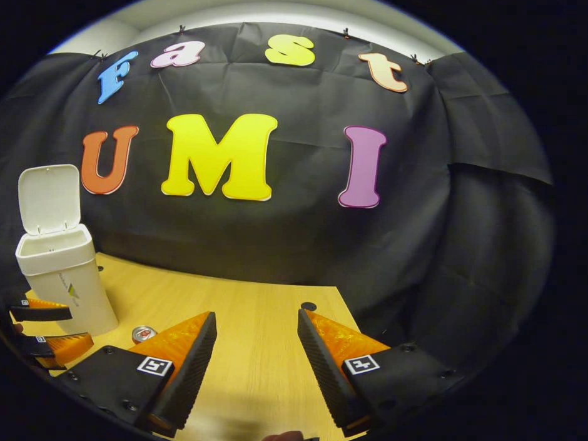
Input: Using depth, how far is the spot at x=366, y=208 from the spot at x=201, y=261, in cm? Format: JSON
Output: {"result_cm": 58.7}
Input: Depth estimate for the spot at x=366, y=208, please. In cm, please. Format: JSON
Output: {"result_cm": 62.2}
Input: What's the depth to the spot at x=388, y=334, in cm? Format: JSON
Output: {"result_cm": 72.4}
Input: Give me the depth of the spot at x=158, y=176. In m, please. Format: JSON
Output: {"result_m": 0.515}
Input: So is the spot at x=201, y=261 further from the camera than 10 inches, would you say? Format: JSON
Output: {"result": true}
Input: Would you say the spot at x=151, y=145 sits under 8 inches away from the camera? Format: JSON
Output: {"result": false}
